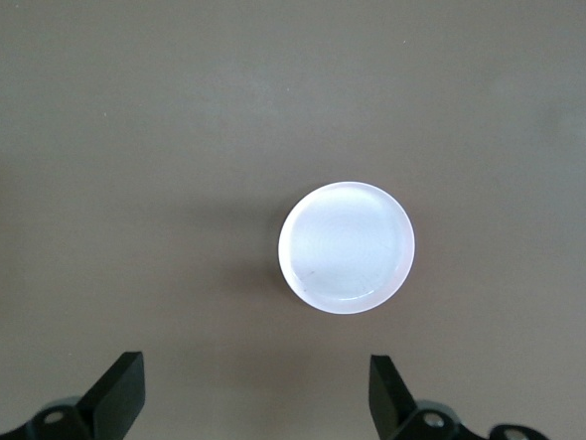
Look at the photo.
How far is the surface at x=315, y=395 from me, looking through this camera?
around 22.7 inches

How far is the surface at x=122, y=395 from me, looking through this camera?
around 5.0 inches

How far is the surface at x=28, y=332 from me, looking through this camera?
around 21.4 inches

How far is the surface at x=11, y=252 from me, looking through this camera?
around 20.6 inches

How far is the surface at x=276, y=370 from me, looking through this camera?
around 22.4 inches

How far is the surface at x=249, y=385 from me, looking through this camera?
around 22.4 inches

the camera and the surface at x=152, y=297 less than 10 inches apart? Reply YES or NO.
NO

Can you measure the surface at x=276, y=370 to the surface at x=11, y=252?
around 16.2 inches

